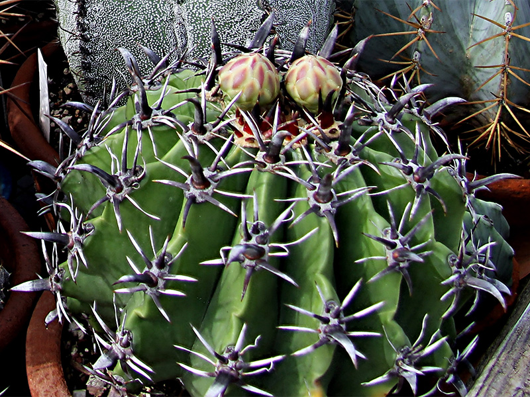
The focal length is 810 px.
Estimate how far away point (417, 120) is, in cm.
39.2
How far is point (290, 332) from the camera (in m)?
0.347
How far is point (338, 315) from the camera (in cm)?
33.3
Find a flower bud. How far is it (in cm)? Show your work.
Pixel: (250, 80)
Edge pixels: (219, 71), (279, 89)
Size in the image = sqrt((279 - 219)**2 + (89 - 71)**2) = 63 px
True size ~ 2.7 cm
Depth = focal length * true size / size in the image = 810 * 2.7 / 63 = 34.7 cm
